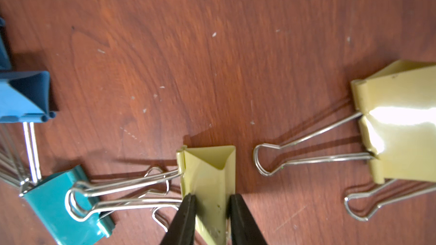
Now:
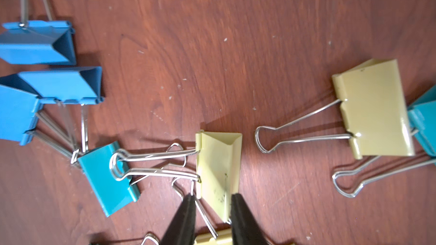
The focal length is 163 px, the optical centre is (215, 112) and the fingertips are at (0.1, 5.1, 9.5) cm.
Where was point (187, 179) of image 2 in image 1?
[171, 207]
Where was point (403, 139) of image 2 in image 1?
out of view
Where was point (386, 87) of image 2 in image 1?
[425, 98]
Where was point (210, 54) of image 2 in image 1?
[194, 54]
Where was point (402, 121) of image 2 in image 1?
out of view
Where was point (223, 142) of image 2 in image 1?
[213, 166]
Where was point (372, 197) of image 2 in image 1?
[387, 219]
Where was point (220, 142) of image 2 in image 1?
[209, 166]
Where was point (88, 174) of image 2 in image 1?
[40, 214]
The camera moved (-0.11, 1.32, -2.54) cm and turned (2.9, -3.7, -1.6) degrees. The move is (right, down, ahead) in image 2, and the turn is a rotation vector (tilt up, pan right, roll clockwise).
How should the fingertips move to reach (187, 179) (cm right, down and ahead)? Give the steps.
Same point in image 1: (171, 207)
Lens distortion: small
Corrected for the turn = (171, 207) rotated by (-2.9, 3.7, 1.6) degrees = (178, 216)
Parallax in y = 216 - 179 = 37 px
Pixels from centre = 216 - 112 = 104 px
Depth = (focal length * move down - pixels from centre * move ahead) / parallax = (163 * 1.32 - 104 * (-2.54)) / 37 = (215.16 - (-264.16)) / 37 = 479.32 / 37 = 13.0 cm
Right of the camera ~ -2.2 cm
Down from the camera ~ 4.9 cm
Offset = (right, down, depth) - fingertips = (-2.2, 4.9, 13.0) - (0.1, 5.1, 9.5) = (-2.3, -0.2, 3.5) cm
Between the fingers? no
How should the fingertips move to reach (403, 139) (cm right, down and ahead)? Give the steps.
Same point in image 1: out of view, so can't triangulate
Estimated depth ~ 8.9 cm
Right of the camera = (x - centre x) * depth / focal length = (403 - 215) * 8.9 / 163 = 10.3 cm
Down from the camera = (y - centre y) * depth / focal length = (139 - 112) * 8.9 / 163 = 1.5 cm
Offset = (right, down, depth) - fingertips = (10.3, 1.5, 8.9) - (0.1, 5.1, 9.5) = (10.2, -3.6, -0.6) cm
Between the fingers? no
